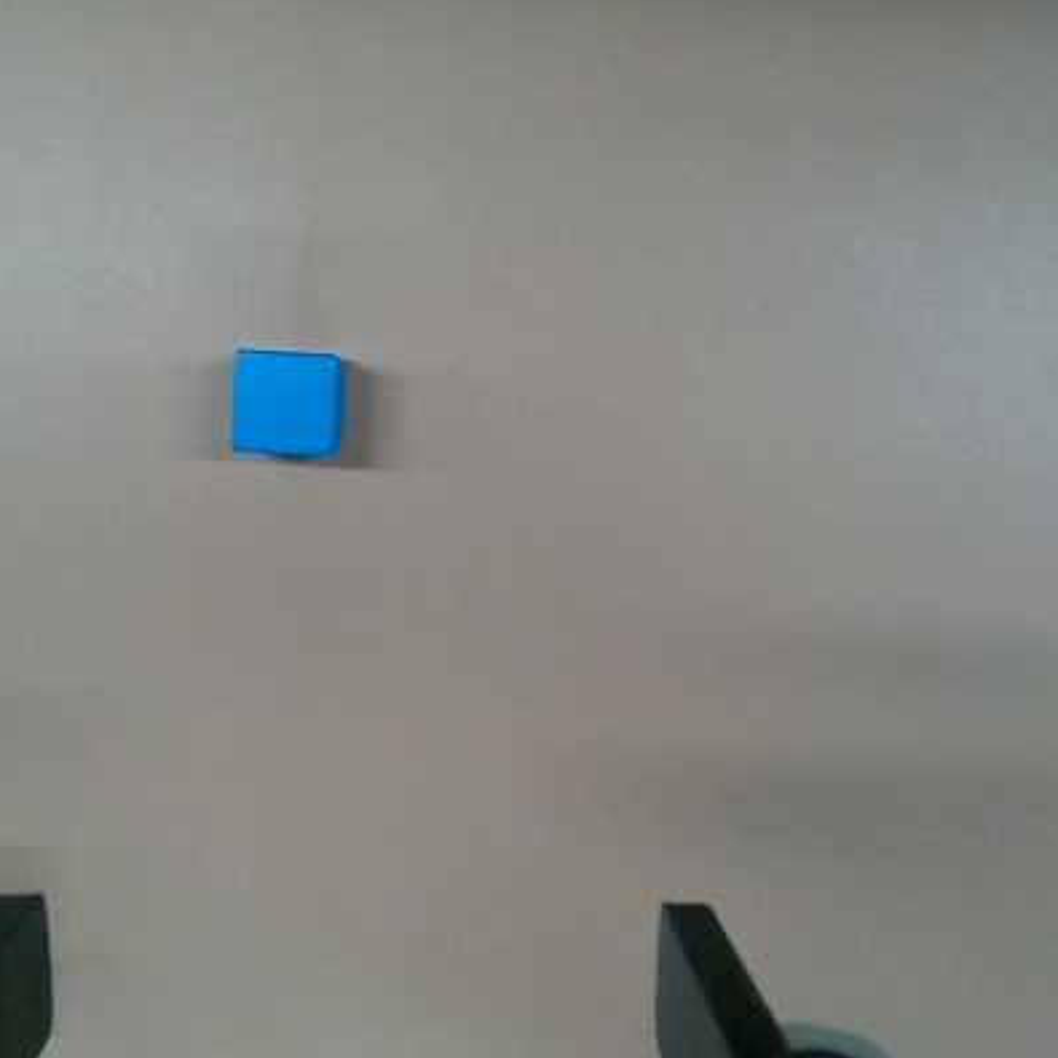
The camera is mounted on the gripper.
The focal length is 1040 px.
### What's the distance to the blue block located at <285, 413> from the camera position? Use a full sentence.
The blue block located at <285, 413> sits 49.2 cm from the camera.

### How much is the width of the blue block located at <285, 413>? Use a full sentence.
Width-wise, the blue block located at <285, 413> comes in at 5.1 cm.

